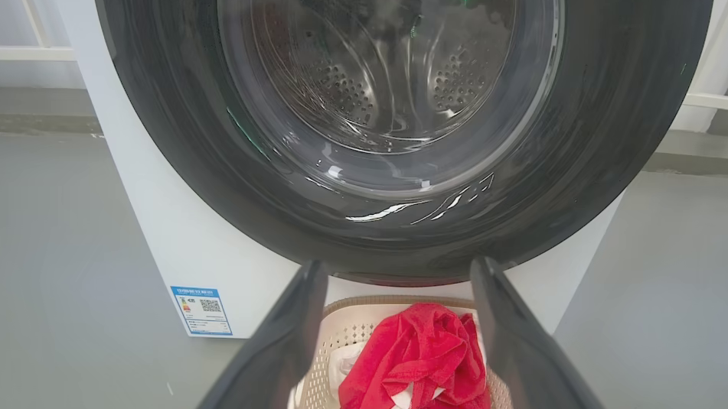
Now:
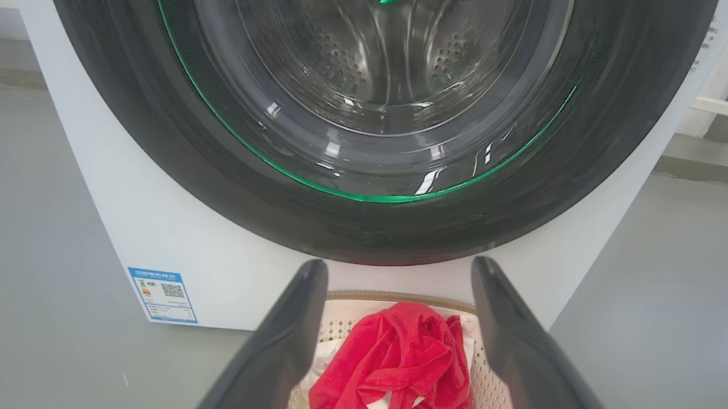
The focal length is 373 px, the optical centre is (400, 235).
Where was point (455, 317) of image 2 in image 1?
[468, 315]
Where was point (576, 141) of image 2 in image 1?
[561, 147]
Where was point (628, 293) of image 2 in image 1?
[638, 288]
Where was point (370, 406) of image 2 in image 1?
[395, 397]
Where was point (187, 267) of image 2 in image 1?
[224, 284]
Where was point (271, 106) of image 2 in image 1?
[293, 136]
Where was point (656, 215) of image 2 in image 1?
[663, 211]
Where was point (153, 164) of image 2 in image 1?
[193, 192]
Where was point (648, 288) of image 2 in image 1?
[657, 282]
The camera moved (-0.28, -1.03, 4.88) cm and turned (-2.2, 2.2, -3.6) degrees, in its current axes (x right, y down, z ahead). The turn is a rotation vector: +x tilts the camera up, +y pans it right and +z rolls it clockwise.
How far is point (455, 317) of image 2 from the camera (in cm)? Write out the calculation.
Match in image 1: (468, 315)
Lens distortion: small
With the camera's turn undone = (468, 315) rotated by (2.2, -2.2, 3.6) degrees = (448, 303)
Parallax in y = 303 - 317 = -14 px
Pixels from centre = 303 - 235 = 68 px
Depth = (focal length × move down - pixels from centre × move ahead) / parallax = (373 × (-1.03) - 68 × 4.88) / (-14) = (-384.19 - 331.84) / (-14) = -716.03 / (-14) = 51.1 cm
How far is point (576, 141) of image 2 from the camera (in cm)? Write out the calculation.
Match in image 1: (561, 147)
Lens distortion: small
With the camera's turn undone = (561, 147) rotated by (2.2, -2.2, 3.6) degrees = (551, 143)
Parallax in x = 551 - 576 = -25 px
Pixels from centre = 551 - 400 = 151 px
Depth = (focal length × move right - pixels from centre × move ahead) / parallax = (373 × (-0.28) - 151 × 4.88) / (-25) = (-104.44 - 736.88) / (-25) = -841.32 / (-25) = 33.7 cm
